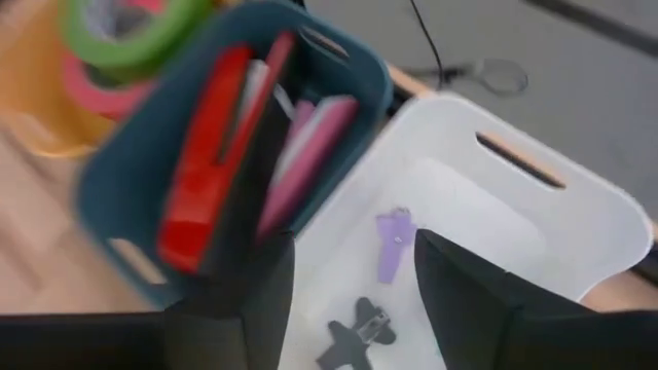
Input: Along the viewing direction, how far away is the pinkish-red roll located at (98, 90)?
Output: ~27.3 cm
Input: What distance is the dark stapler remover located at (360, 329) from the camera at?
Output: ~23.6 cm
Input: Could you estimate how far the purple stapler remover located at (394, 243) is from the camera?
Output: ~24.9 cm
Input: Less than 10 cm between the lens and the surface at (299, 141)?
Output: No
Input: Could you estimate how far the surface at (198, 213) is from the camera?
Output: ~19.9 cm
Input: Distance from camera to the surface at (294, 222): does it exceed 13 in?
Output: No
